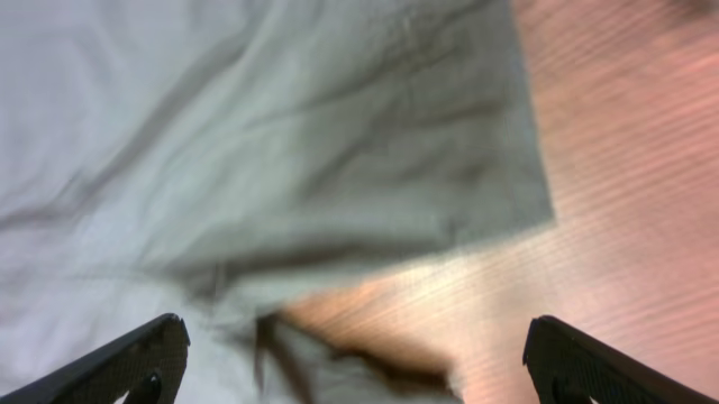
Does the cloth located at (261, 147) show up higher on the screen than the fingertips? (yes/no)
Yes.

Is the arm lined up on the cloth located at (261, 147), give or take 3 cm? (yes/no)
No.

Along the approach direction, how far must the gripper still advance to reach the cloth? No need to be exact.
~15 cm.

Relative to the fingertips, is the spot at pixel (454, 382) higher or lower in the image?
Lower.

